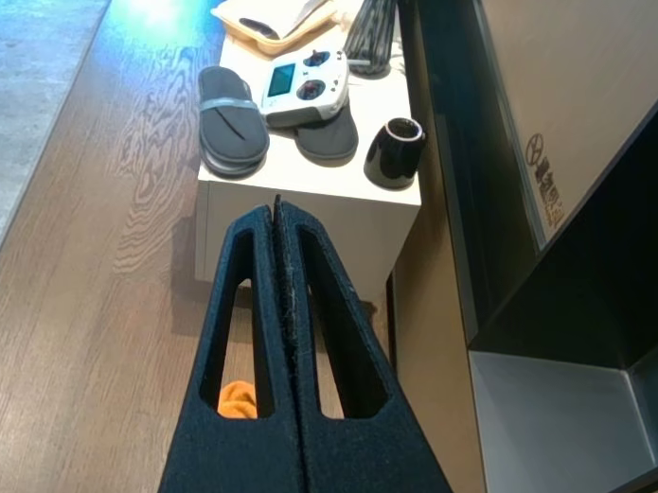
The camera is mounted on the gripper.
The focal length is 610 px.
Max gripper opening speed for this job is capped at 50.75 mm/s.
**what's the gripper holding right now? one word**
Nothing

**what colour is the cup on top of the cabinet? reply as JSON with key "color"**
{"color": "black"}

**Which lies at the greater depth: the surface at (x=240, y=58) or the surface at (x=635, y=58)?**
surface at (x=240, y=58)

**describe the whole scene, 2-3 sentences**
A dark gripper points over a wood-look floor toward a low, light-coloured cabinet. On the cabinet are dark grey slippers, a white handheld controller with two sticks, a cup and a few other items. A cardboard-coloured panel with printing and some dark shelving are on the right, and something orange lies on the floor.

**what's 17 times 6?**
17 times 6 is 102.

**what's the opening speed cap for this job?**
50.75 mm/s

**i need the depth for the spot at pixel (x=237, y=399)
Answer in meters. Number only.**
1.171

